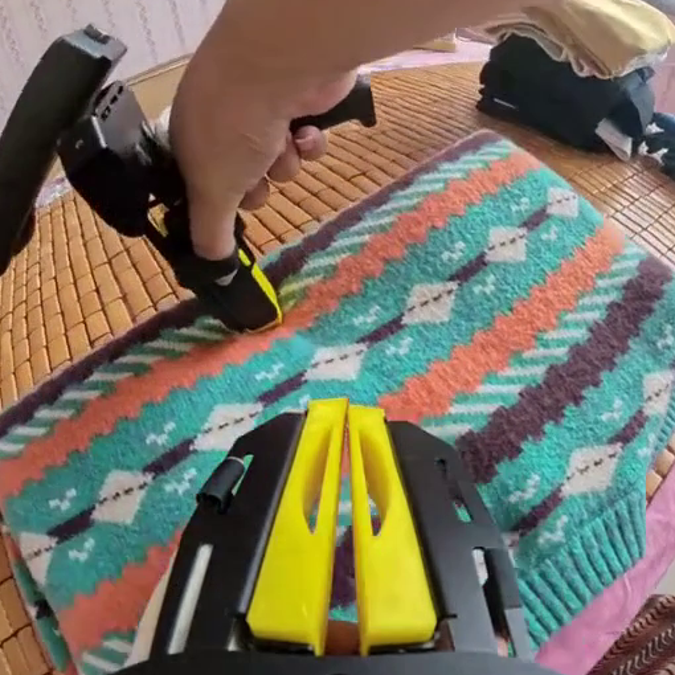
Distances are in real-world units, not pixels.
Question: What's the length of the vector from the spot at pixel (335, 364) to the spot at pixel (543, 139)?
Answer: About 54.6 cm.

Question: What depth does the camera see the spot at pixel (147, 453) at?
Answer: About 21.1 cm.

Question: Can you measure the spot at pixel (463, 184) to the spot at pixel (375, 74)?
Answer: About 64.0 cm.

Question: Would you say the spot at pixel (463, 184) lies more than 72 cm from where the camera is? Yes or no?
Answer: No.

